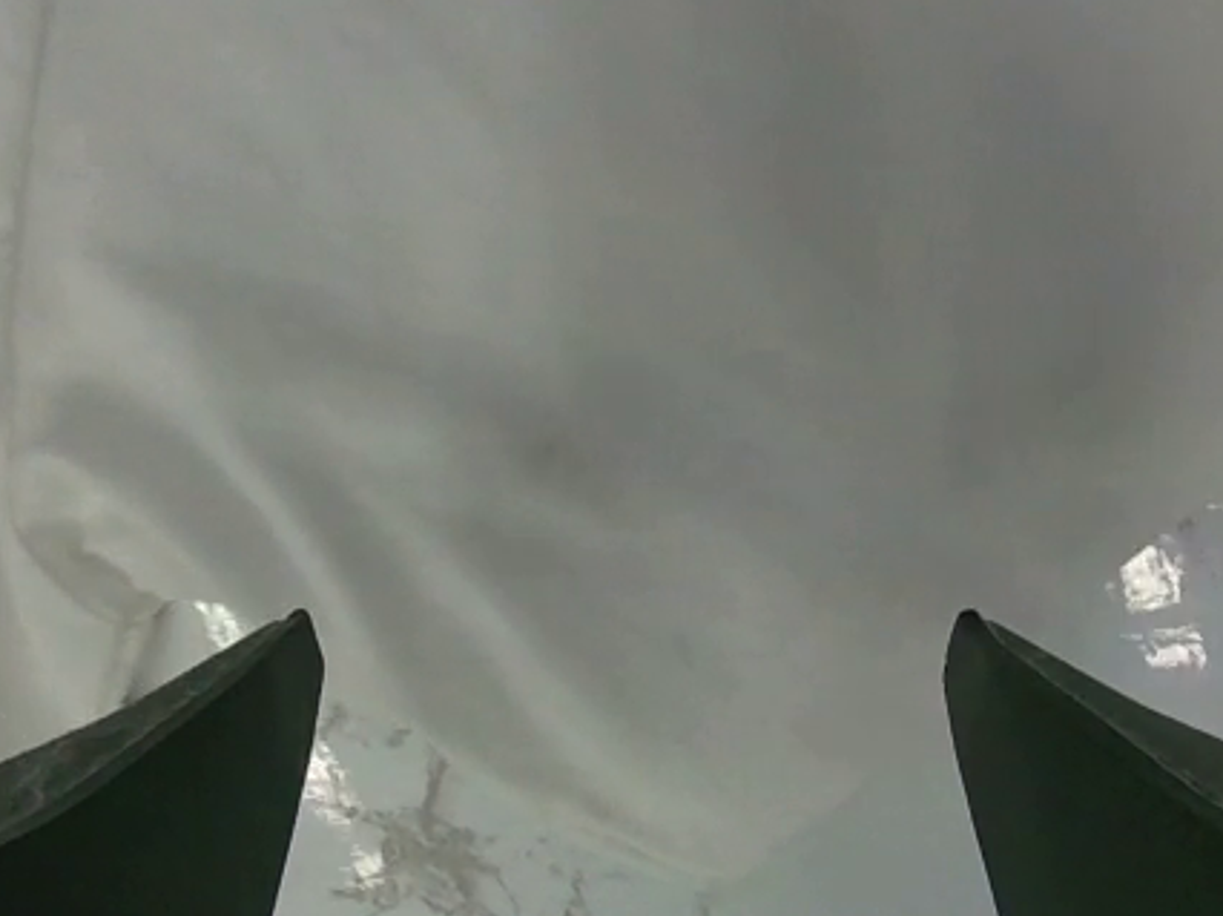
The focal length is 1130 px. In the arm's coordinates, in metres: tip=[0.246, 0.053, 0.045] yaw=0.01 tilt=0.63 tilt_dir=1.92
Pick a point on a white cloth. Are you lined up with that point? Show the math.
White cloth: pixel (633, 256)
Spot straight below the gripper: (679, 564)
Offset right in the picture ≈ -0.008 m
Offset up in the picture ≈ 0.049 m
Picture right, in the arm's axes = (cos(yaw), sin(yaw)) = (cos(0.01), sin(0.01)) = (1.000, 0.010)
Picture up, in the arm's axes = (-sin(yaw), cos(yaw)) = (-0.010, 1.000)
Move = offset right × picture right + offset up × picture up = -0.008 × (1.000, 0.010) + 0.049 × (-0.010, 1.000) = (-0.008, 0.049) m
New position = tip + move = (0.246, 0.053) + (-0.008, 0.049) = (0.238, 0.102) m
Distance to move = √((-0.008)² + 0.049²) = 0.050 m
Lined up (within 0.02 m)? 0.050 ≥ 0.02, so no
